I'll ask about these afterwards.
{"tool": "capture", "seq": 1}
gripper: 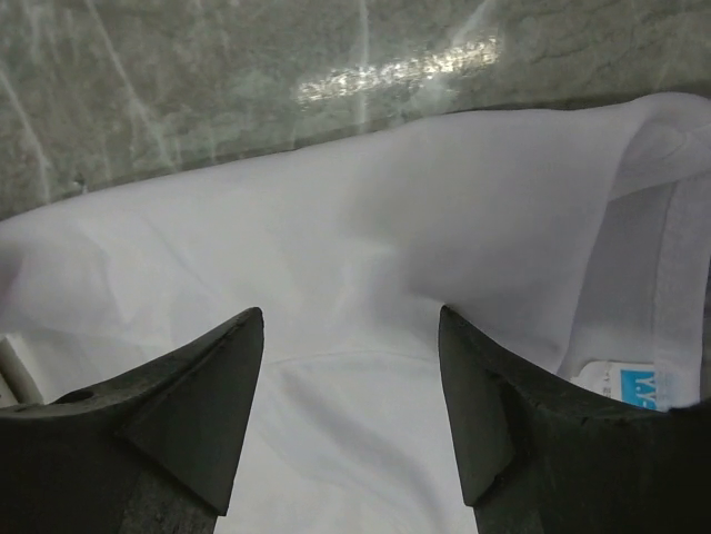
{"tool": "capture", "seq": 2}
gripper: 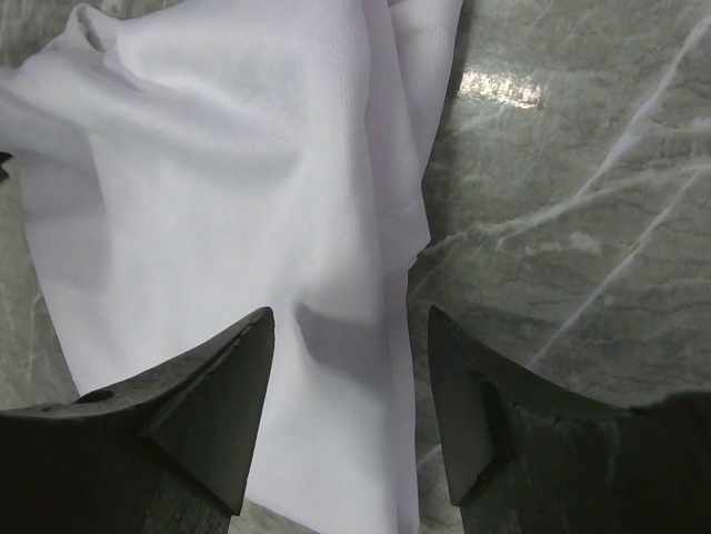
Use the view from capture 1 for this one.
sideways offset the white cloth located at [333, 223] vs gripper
0.8 centimeters to the left

